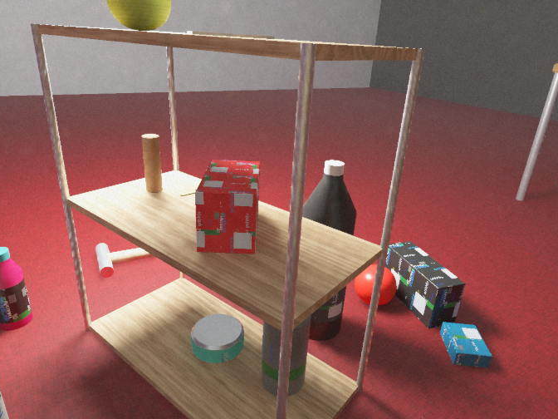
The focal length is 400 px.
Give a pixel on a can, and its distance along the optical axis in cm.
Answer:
(217, 338), 62.1 cm

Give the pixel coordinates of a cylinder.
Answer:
(152, 163)

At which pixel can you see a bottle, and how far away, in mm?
(7, 290), 654 mm

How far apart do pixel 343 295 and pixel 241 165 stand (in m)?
0.300

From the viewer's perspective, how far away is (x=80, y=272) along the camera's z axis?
64.5 cm

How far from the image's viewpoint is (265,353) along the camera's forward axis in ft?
1.804

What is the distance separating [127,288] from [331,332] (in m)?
0.419

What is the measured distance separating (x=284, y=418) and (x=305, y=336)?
14.2cm

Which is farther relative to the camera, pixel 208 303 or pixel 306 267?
pixel 208 303

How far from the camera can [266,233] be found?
0.522 m

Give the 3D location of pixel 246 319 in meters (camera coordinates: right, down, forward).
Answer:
(-0.059, 0.200, 0.719)

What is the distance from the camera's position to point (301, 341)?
1.738 ft

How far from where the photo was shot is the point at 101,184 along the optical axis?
1333mm

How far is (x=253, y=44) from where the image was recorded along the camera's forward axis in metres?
0.293

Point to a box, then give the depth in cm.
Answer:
(424,284), 73.4 cm

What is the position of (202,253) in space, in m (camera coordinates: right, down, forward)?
(-0.090, 0.052, 0.465)

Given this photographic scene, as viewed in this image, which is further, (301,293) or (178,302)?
(178,302)

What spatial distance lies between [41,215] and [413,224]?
1.047m

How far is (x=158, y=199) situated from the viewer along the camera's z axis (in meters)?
0.606

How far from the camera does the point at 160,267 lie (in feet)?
2.904

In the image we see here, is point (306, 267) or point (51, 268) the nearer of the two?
point (306, 267)
